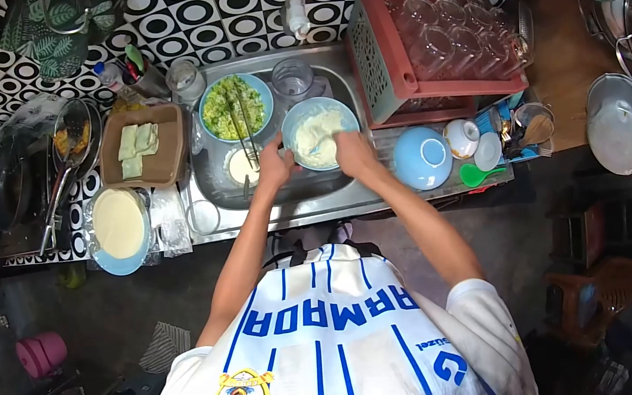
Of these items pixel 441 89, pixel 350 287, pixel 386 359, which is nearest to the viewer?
pixel 386 359

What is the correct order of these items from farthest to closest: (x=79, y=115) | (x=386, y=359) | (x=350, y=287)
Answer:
1. (x=79, y=115)
2. (x=350, y=287)
3. (x=386, y=359)

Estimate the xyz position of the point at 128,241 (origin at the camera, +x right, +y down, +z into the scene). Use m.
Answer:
(-0.542, 0.133, 0.655)

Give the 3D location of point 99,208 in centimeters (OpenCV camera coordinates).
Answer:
(-67.3, 3.7, 65.9)

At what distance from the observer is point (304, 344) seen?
0.919 ft

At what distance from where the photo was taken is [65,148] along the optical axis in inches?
22.93

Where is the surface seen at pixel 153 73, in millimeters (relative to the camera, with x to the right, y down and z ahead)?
(-426, -326, 574)

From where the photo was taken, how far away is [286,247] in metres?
1.51

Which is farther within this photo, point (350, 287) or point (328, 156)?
point (328, 156)

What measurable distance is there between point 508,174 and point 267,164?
0.76m

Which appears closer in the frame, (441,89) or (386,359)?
(386,359)

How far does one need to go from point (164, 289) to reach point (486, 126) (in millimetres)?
2158

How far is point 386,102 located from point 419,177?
264mm

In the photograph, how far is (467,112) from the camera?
717 mm

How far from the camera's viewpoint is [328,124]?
666 millimetres

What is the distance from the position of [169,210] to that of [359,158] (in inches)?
19.36

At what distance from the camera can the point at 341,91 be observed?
0.75 metres

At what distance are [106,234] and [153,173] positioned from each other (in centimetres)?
25.7

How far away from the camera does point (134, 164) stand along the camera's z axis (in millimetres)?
668

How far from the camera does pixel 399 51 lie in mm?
438

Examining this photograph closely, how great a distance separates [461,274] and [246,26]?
0.72 m

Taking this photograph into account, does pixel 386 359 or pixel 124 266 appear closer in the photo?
pixel 386 359

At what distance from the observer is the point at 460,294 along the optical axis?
0.33m
